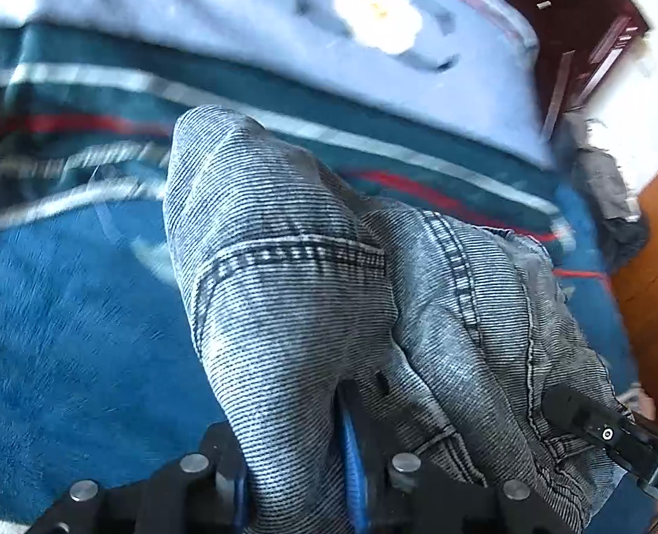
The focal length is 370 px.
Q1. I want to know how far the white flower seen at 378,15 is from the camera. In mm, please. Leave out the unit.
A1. 292

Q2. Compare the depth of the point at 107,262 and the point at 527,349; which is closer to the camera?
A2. point at 527,349

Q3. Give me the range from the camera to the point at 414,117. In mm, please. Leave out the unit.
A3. 311

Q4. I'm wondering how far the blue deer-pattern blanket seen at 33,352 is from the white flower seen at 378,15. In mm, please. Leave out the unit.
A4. 380

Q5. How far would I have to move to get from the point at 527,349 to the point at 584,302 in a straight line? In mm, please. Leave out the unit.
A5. 339

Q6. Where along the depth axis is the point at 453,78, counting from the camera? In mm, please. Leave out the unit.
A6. 321

